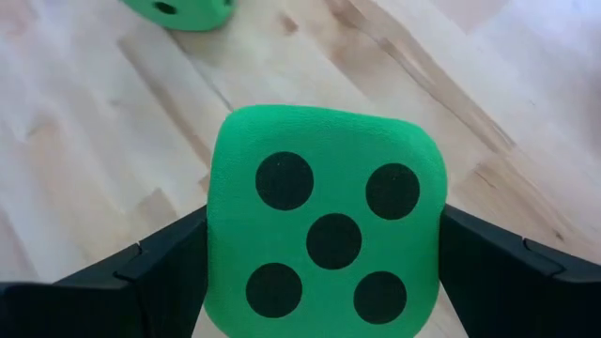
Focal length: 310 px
Q1. Would you say point column 392, row 229 or point column 490, row 34 is farther from the camera?
A1. point column 490, row 34

Q2. i need the depth for point column 452, row 270
Measure in meters.
A2. 0.089

Q3. Point column 365, row 43 or point column 540, row 270, which one's closer?
A3. point column 540, row 270

Q4. How far from the camera would you say point column 131, row 102 is? Measure in meters.
A4. 0.270

